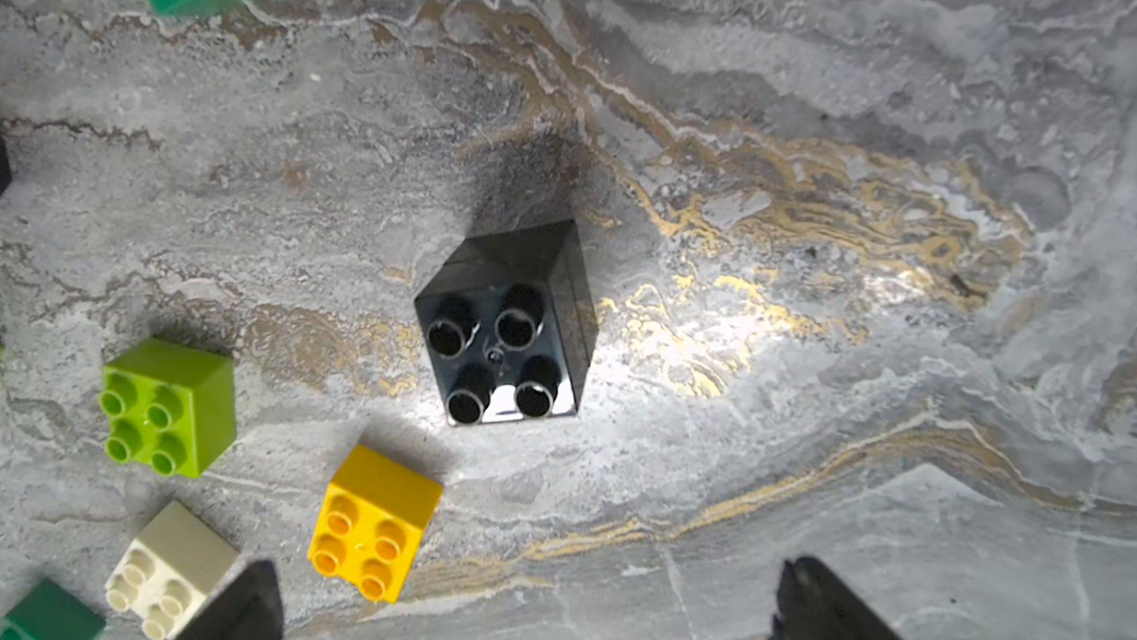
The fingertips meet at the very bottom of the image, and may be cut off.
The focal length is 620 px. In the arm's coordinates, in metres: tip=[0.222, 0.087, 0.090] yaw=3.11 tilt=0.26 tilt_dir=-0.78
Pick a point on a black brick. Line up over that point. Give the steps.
Black brick: pixel (508, 340)
Where the gripper would land: (601, 350)
Offset right in the image ≈ -0.016 m
Offset up in the image ≈ 0.021 m
Image right, in the arm's axes = (cos(yaw), sin(yaw)) = (cos(3.11), sin(3.11)) = (-1.000, 0.032)
Image up, in the arm's axes = (-sin(yaw), cos(yaw)) = (-0.032, -1.000)
Move = offset right * image right + offset up * image up = -0.016 * (-1.000, 0.032) + 0.021 * (-0.032, -1.000) = (0.015, -0.022) m
New position = tip + move = (0.222, 0.087) + (0.015, -0.022) = (0.237, 0.065) m
Length of the move = sqrt(0.015^2 + (-0.022)^2) = 0.027 m
Lined up to begin with (within 0.02 m)? 0.027 >= 0.02, so no
